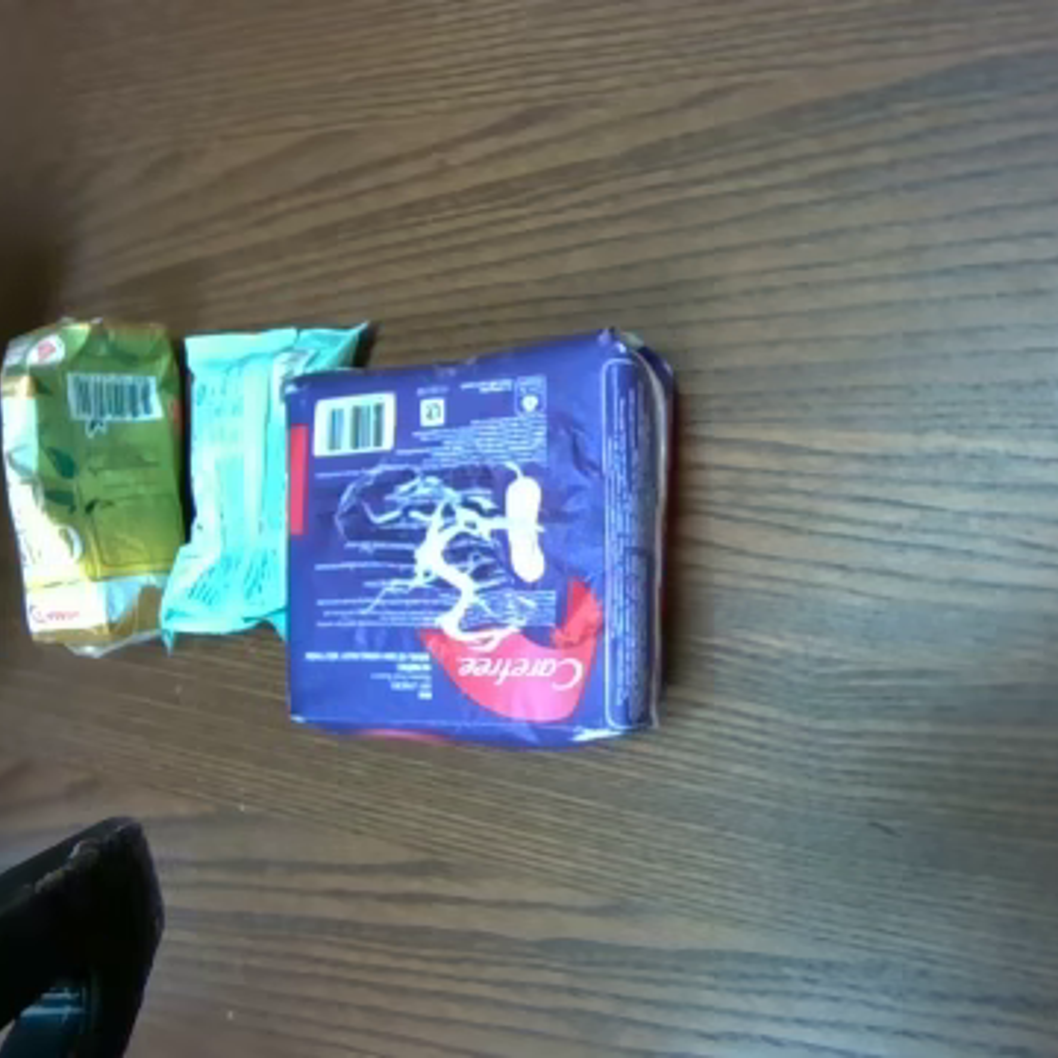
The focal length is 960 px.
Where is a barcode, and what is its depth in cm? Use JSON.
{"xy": [113, 398], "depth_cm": 34.4}
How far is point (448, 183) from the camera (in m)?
0.373
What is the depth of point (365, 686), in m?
0.305
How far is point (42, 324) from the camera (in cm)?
45.8
